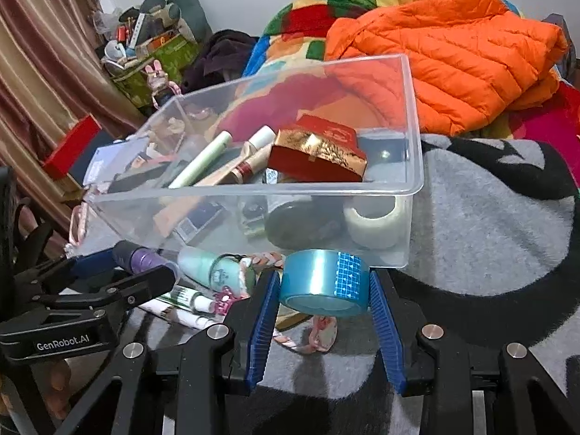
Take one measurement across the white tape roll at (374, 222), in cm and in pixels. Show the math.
Actual size ≈ 2.9 cm
Edge pixels: (346, 223), (407, 223)
Size in the image = 407 - 346 = 61 px
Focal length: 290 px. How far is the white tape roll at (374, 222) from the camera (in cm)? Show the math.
Depth = focal length · actual size / size in the image = 290 · 2.9 / 61 = 13.8 cm
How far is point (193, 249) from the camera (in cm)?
19.8
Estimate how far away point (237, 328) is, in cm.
8.0
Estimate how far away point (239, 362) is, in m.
0.068
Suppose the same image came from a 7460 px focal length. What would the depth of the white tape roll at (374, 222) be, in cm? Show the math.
Depth = focal length · actual size / size in the image = 7460 · 2.9 / 61 = 354.7 cm
